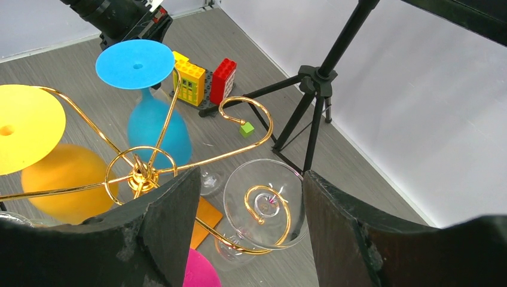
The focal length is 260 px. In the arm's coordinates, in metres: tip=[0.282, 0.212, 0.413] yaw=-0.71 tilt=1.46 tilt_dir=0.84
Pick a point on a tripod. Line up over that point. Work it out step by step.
Tripod: pixel (317, 83)
Spot straight below the gripper: (232, 208)
Error right in the image ~ 0.132 m
Error up in the image ~ 0.230 m
Image right, in the arm's axes = (cos(yaw), sin(yaw)) = (cos(-0.71), sin(-0.71)) = (0.758, -0.652)
Image up, in the arm's axes = (-sin(yaw), cos(yaw)) = (0.652, 0.758)
Move = error right * image right + error up * image up = 0.132 * (0.758, -0.652) + 0.230 * (0.652, 0.758) = (0.250, 0.088) m
Goal = tip + move = (0.282, 0.212) + (0.250, 0.088) = (0.532, 0.300) m
Distance to move = sqrt(0.250**2 + 0.088**2) = 0.265 m
Lined up already (within 0.02 m)? 0.265 >= 0.02, so no
